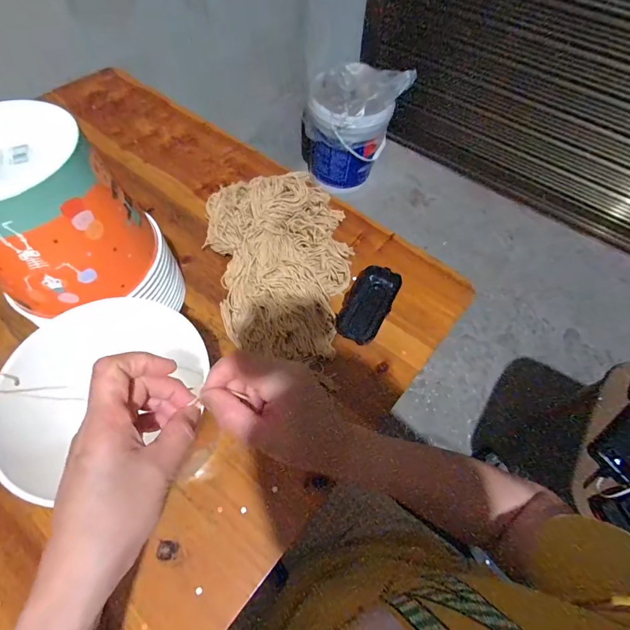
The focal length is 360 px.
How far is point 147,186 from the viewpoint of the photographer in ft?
1.883

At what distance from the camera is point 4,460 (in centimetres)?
25.9

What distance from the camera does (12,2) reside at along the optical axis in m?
0.641

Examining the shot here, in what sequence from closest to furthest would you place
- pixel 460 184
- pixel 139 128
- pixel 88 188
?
pixel 88 188 → pixel 139 128 → pixel 460 184

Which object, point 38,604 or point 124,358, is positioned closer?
point 38,604

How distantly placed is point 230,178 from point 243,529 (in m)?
0.503

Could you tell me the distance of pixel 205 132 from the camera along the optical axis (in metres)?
0.642

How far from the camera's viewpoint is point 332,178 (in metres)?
1.469

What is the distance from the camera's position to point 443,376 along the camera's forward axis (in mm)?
1143

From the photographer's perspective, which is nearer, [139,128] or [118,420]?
[118,420]

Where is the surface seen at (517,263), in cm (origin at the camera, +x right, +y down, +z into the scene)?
(74.5, -18.9, 131.6)

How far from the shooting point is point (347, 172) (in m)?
1.415

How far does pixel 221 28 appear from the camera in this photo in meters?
1.104

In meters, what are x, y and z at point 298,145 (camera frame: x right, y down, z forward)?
(-0.068, -0.688, 1.451)

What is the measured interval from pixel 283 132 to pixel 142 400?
139.3 cm

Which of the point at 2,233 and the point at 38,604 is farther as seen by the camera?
the point at 2,233

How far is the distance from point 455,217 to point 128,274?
1.390m

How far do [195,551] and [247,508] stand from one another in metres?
0.059

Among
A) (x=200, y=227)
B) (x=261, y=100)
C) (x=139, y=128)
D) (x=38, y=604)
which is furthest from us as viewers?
(x=261, y=100)

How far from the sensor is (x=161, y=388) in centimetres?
25.6

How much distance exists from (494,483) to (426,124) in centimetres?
150.5

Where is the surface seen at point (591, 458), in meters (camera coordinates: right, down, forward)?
(0.512, 0.267, 0.664)

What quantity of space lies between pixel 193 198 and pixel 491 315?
3.602 feet
